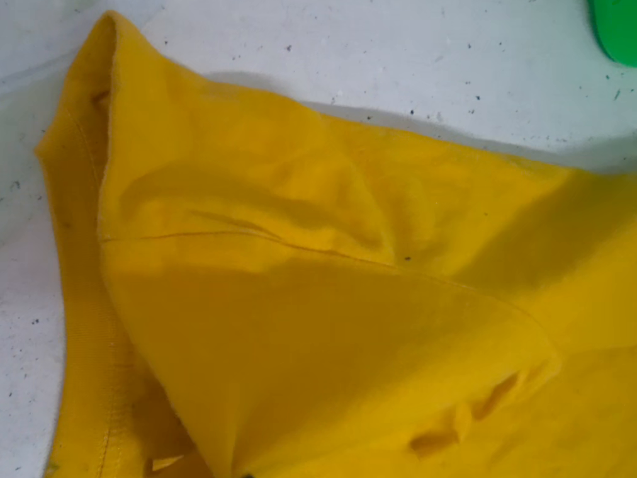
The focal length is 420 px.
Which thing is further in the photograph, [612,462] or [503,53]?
[612,462]

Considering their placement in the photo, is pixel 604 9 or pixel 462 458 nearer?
pixel 462 458

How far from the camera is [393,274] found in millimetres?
226

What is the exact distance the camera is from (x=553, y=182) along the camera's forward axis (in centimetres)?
29.1

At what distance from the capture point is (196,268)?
171 millimetres

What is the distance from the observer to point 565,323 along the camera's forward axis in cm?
29.5

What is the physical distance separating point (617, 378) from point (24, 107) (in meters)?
0.387

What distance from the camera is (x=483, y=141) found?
0.283m

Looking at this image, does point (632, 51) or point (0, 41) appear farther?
point (632, 51)

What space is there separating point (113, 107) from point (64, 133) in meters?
0.024

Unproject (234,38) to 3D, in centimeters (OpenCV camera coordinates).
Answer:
(-4.2, -8.9, 20.3)

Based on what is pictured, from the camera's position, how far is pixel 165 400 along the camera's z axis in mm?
167

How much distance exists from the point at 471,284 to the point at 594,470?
0.164m

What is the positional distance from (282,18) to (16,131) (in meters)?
0.135

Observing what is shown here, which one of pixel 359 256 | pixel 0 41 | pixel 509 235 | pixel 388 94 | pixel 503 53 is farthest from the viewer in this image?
pixel 503 53

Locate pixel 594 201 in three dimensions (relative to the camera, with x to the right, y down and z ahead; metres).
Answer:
(0.163, -0.020, 0.300)

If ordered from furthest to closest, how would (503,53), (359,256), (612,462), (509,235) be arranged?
(612,462) > (503,53) > (509,235) > (359,256)

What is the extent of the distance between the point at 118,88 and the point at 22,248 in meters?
0.070

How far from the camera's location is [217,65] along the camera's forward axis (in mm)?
198

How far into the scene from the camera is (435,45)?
0.268m

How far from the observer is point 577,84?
13.02 inches

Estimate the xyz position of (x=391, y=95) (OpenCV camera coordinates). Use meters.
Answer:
(0.036, -0.073, 0.249)

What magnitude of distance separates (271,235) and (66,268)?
0.283ft
